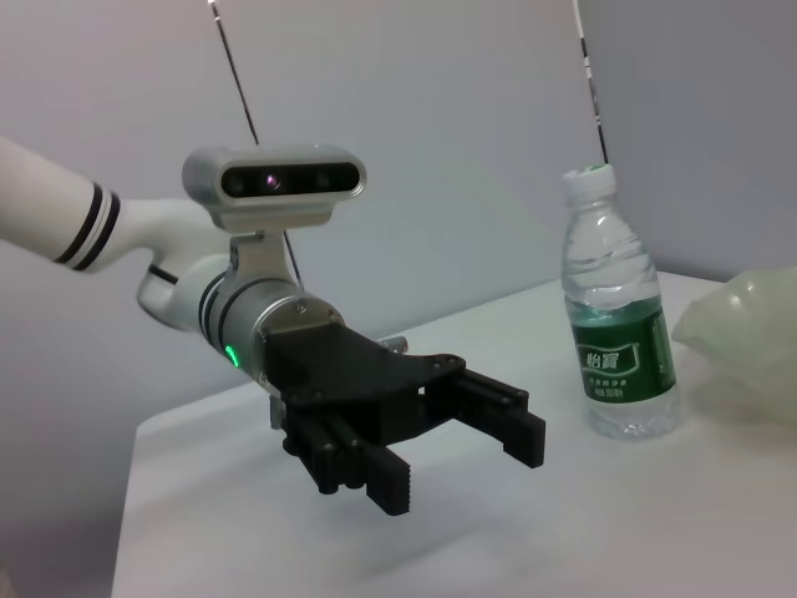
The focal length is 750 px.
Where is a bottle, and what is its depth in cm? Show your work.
Position in the image: (618, 312)
Endpoints: (588, 168), (639, 438)
Size in pixels = √((639 − 588)² + (438 − 168)²) = 275 px
Real size ≈ 18.0 cm
Depth = focal length × real size / size in pixels = 750 × 18.0 / 275 = 49.1 cm
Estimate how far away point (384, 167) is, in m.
0.860
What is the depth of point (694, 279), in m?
0.807
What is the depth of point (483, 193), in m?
0.899
